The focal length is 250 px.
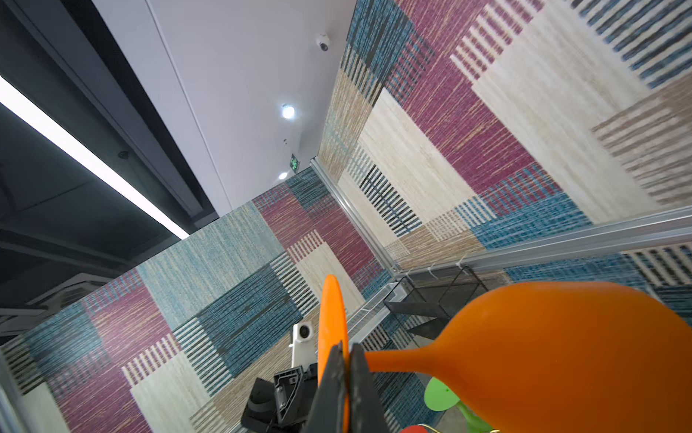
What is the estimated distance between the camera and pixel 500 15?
1.129ft

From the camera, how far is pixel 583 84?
323mm

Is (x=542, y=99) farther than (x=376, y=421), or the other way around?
(x=542, y=99)

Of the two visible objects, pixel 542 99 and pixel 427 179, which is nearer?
pixel 542 99

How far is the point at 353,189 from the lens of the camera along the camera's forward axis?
3.022ft

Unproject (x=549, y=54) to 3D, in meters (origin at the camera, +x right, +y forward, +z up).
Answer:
(0.270, 0.330, 0.202)

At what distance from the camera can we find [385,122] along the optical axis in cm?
60.9

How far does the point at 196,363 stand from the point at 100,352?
0.242 m

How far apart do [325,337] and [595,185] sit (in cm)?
47.1

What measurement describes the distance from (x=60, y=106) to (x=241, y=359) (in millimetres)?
2589

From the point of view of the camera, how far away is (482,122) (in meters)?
0.441

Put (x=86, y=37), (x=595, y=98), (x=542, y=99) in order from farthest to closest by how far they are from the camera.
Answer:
(x=86, y=37) > (x=542, y=99) > (x=595, y=98)

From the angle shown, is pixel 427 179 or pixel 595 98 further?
pixel 427 179

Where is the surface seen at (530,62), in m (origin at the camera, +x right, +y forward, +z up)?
(0.259, 0.350, 0.202)

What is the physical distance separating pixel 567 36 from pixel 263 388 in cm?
68.0

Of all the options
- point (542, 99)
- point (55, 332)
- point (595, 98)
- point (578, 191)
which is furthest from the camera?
point (55, 332)

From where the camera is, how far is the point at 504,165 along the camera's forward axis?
17.93 inches

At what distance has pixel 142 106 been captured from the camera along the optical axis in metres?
2.074

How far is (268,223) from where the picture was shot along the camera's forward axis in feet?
2.981

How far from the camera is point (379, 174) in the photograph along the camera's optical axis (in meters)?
0.743

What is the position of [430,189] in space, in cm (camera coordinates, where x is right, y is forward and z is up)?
(21.0, 62.3, 6.3)

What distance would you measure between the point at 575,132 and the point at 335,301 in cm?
43.9

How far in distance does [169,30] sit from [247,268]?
4.455 ft
